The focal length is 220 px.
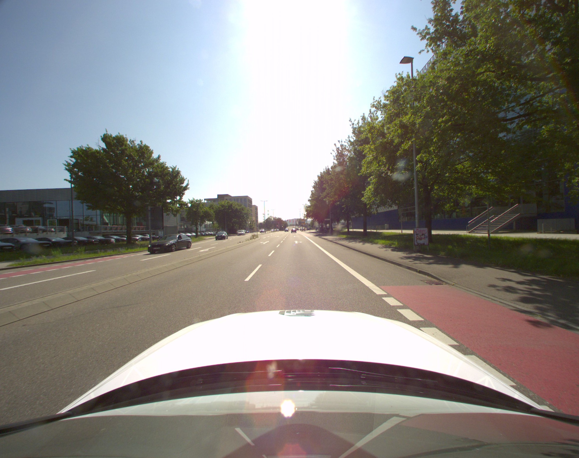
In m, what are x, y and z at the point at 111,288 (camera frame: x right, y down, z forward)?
(-4.79, 1.58, 5.71)

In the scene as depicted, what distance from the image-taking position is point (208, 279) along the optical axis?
6.74 metres

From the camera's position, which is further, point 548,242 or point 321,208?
point 321,208

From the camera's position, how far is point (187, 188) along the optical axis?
1256 inches

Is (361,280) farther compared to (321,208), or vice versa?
(321,208)

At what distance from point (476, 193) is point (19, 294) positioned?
88.8 ft

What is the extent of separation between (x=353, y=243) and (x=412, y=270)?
1095 centimetres

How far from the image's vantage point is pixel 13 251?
18.1m

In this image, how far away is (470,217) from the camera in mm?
30257

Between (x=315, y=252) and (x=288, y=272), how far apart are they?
6553 mm

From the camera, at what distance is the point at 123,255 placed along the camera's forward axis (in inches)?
700

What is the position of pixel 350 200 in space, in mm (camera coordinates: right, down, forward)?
(8879, -4152, 33889)

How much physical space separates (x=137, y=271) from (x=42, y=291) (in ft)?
8.85

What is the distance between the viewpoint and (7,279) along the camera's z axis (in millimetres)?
8567

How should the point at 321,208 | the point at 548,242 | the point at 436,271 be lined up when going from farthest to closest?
the point at 321,208 > the point at 548,242 > the point at 436,271

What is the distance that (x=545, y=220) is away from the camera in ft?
69.5

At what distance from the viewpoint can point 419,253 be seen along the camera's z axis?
1073 centimetres

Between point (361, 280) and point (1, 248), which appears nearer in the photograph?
point (361, 280)

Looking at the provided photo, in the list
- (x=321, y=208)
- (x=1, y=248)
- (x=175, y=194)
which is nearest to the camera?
(x=1, y=248)

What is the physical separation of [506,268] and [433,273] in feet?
7.30

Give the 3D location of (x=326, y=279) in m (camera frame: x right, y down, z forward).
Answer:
(0.98, 1.52, 6.41)

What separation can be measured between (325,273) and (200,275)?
167 inches

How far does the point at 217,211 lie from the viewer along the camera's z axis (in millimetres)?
64698
